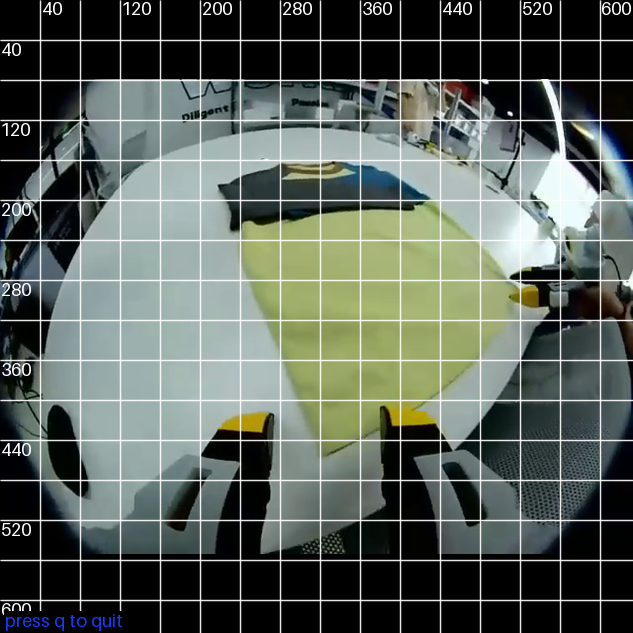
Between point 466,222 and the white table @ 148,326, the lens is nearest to the white table @ 148,326.
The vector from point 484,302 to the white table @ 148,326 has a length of 36.2 centimeters.
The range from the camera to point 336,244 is 21.2 centimeters.
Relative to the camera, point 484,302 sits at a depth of 20.1 centimeters.
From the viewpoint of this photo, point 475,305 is 19.5 centimeters away.
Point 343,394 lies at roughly 13.6 centimeters from the camera.
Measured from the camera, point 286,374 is 14.0 centimeters away.
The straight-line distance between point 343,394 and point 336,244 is 14.9 centimeters.
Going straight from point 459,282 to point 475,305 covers 3.4 centimeters.
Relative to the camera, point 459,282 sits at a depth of 21.1 centimeters.
